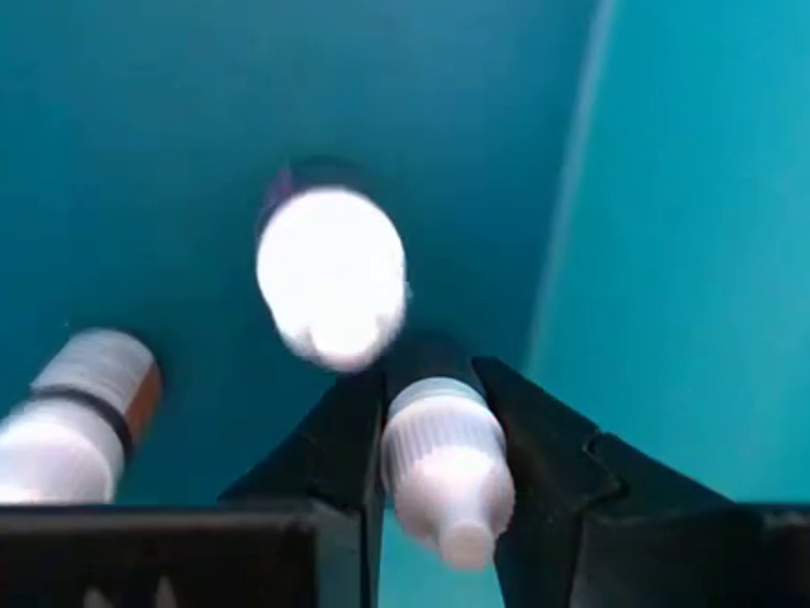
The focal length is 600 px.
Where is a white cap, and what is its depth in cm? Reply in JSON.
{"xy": [445, 471], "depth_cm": 6.7}
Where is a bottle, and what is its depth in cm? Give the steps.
Position in the image: (54, 453)
Edges: (20, 406), (129, 461)
Size in pixels = √((129 - 20)² + (461 - 406)²) = 122 px
Actual size ≈ 1.6 cm
Depth = focal length · actual size / size in pixels = 600 · 1.6 / 122 = 7.9 cm
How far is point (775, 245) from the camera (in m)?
0.113
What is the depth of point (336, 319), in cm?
7.4
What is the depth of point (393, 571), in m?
0.118
